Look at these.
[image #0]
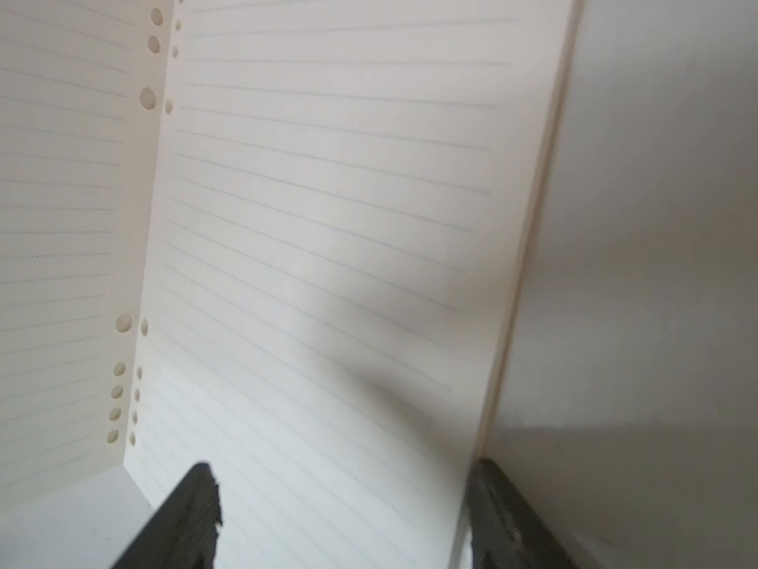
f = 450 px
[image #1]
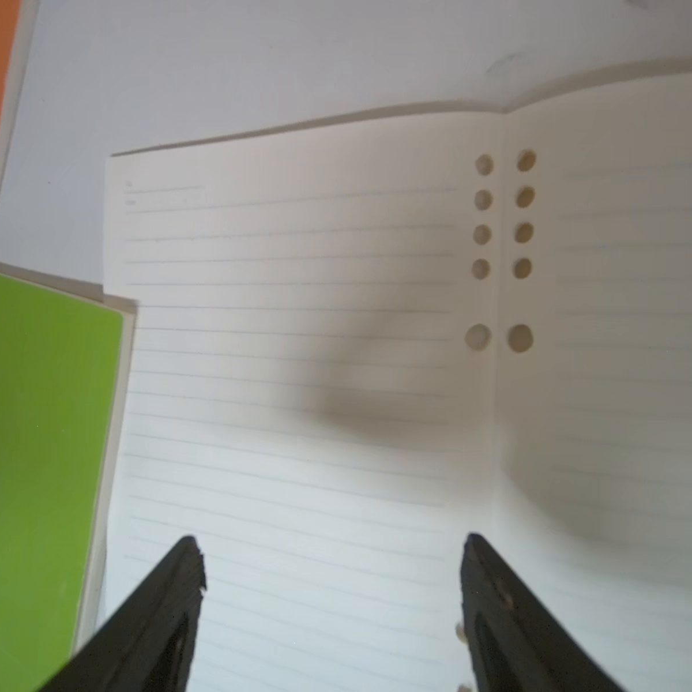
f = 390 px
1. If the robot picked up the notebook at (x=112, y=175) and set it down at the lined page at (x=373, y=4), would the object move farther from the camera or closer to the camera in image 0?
closer
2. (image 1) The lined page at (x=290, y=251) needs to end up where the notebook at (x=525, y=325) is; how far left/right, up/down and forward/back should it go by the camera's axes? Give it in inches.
right by 3 inches / down by 1 inch / back by 1 inch
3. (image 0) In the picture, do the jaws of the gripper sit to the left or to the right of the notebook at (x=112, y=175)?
right
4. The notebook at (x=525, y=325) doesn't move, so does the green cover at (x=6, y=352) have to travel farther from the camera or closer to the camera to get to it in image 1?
closer
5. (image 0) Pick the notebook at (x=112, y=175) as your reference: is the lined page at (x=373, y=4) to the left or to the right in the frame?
right
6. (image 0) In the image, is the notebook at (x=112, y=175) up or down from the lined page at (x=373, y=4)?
down
